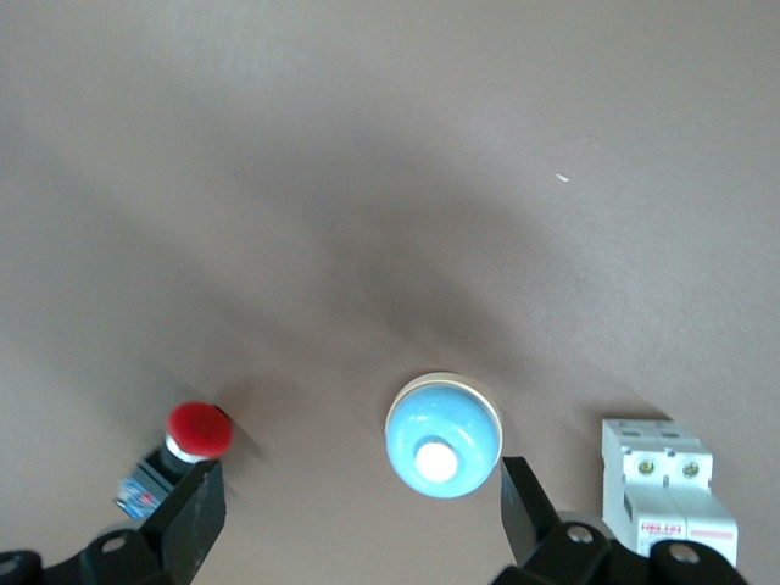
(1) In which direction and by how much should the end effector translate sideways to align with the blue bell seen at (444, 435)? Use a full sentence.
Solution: Measured left/right from the fingertips, the blue bell seen at (444, 435) sits 36 millimeters right.
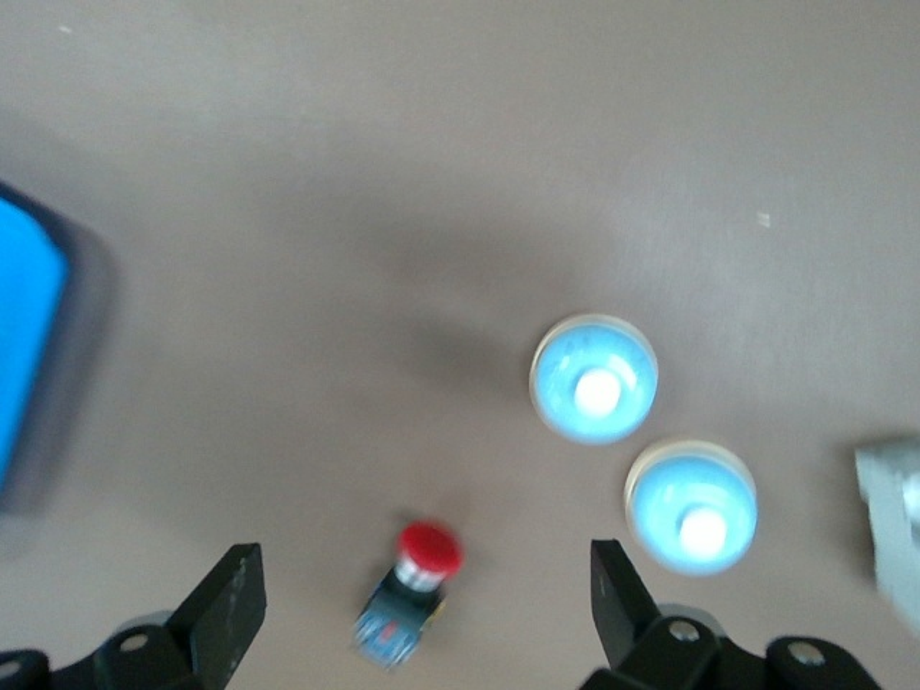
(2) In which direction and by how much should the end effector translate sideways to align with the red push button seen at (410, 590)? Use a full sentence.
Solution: Measured left/right from the fingertips, the red push button seen at (410, 590) sits 17 millimeters left.
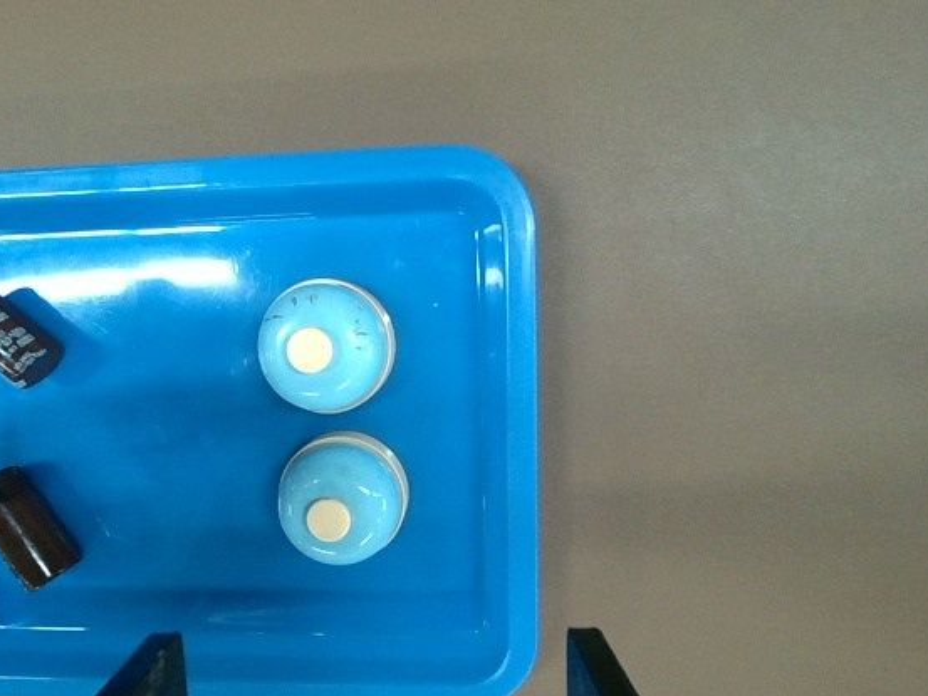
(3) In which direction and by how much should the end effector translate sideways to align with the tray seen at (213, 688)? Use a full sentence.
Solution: Measured left/right from the fingertips, the tray seen at (213, 688) sits 90 millimeters left.
